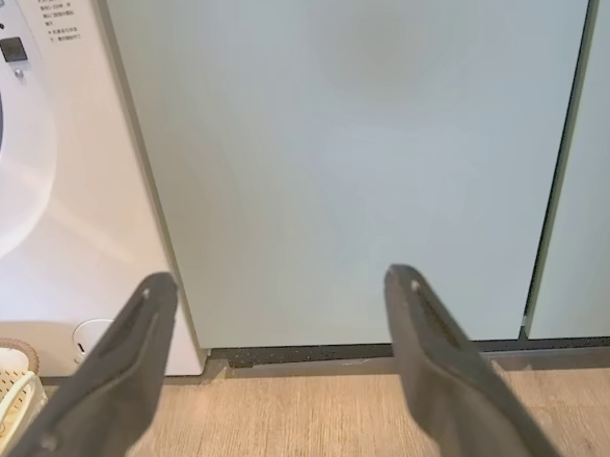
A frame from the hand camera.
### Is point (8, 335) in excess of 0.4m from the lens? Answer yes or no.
yes

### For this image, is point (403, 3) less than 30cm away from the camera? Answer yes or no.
no

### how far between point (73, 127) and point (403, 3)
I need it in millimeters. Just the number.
340

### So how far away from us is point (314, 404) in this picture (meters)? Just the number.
0.705

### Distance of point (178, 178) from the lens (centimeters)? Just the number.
53.9

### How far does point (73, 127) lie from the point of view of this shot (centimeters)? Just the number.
50.9

